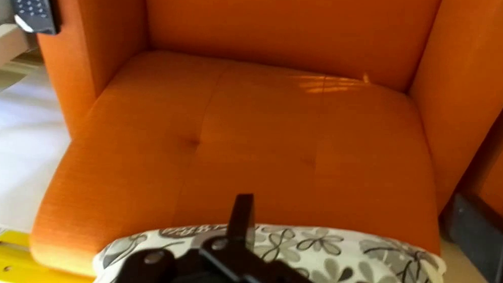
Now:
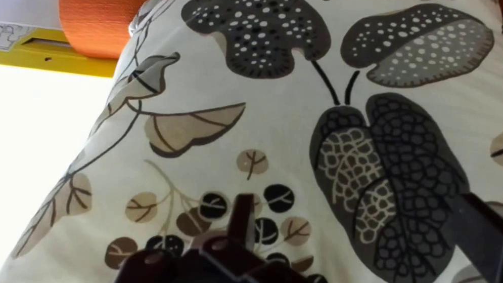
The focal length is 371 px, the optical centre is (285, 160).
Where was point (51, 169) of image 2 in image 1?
out of view
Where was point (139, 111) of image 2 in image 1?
out of view
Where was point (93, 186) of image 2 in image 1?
out of view
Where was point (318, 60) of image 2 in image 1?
out of view
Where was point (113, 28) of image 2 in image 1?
[80, 253]
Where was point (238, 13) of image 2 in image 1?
out of view
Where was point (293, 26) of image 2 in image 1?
out of view
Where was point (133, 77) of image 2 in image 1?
out of view
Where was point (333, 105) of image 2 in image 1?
out of view
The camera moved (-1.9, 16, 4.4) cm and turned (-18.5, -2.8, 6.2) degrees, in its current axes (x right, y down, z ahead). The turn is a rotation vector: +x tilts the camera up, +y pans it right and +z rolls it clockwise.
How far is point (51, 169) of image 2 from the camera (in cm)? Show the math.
Match in image 1: out of view, so can't triangulate
Depth by eye ≈ 46.7 cm
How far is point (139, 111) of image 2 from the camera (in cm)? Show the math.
Match in image 1: out of view, so can't triangulate
Depth by eye ≈ 27.3 cm
